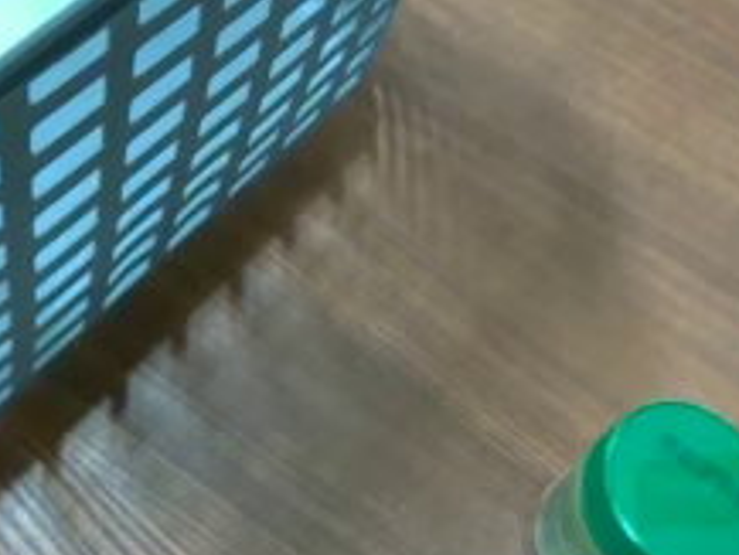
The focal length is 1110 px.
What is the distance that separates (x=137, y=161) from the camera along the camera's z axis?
0.341m

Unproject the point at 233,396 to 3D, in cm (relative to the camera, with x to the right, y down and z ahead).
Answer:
(-5.8, 5.0, 47.9)

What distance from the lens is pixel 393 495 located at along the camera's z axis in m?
0.470

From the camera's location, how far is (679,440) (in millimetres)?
412

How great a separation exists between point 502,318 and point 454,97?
0.130 m

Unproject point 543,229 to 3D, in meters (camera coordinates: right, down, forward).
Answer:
(0.086, -0.024, 0.551)

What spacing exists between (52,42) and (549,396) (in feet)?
1.122

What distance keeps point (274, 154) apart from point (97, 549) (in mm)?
175

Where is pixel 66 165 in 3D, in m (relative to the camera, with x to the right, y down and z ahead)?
(-0.083, -0.031, 0.298)

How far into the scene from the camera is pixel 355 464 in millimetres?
474

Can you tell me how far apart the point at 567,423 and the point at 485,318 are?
0.197 feet

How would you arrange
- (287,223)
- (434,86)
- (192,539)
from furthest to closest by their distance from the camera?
(434,86)
(287,223)
(192,539)

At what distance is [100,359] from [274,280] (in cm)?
8.6

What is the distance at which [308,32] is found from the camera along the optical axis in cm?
38.7

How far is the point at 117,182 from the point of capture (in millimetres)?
339

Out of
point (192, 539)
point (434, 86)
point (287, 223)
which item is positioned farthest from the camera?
point (434, 86)

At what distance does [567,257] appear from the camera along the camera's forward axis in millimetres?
546

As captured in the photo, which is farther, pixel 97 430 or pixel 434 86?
pixel 434 86

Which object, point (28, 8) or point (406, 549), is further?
point (406, 549)

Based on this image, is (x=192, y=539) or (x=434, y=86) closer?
(x=192, y=539)

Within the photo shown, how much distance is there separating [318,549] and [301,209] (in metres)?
0.161

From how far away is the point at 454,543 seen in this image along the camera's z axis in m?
0.466

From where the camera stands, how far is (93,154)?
30.8 cm
